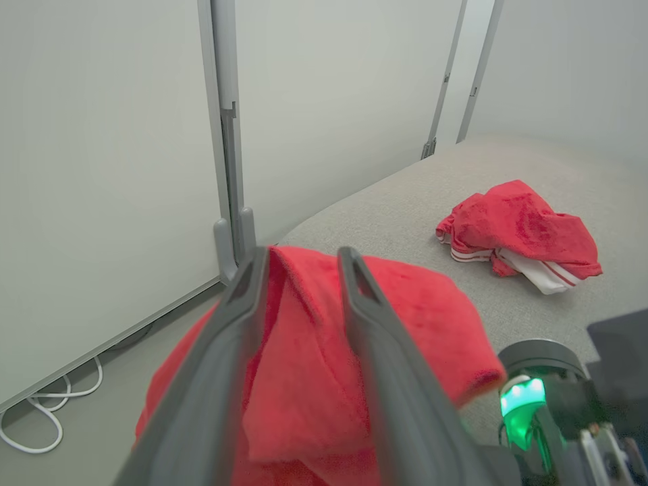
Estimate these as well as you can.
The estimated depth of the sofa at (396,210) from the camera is 61 cm.
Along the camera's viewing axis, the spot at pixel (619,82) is 101 cm out.
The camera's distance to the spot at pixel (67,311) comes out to 59 cm.
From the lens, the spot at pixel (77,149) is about 50 cm away.
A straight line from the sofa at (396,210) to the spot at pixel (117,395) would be 68 cm long.
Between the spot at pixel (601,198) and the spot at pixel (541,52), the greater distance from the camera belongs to the spot at pixel (541,52).
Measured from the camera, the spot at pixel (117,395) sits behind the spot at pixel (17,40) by 28 cm.
